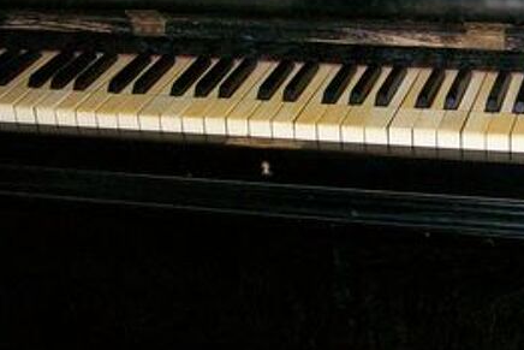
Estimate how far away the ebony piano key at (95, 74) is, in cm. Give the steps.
Edge pixels: (77, 92), (116, 53)
True span ~ 6.0 cm
Span in pixels = sqrt((116 - 77)**2 + (92 - 53)**2) = 55 px
Focal length ~ 1250 px
Depth = focal length * true span / span in pixels = 1250 * 6.0 / 55 = 136.4 cm
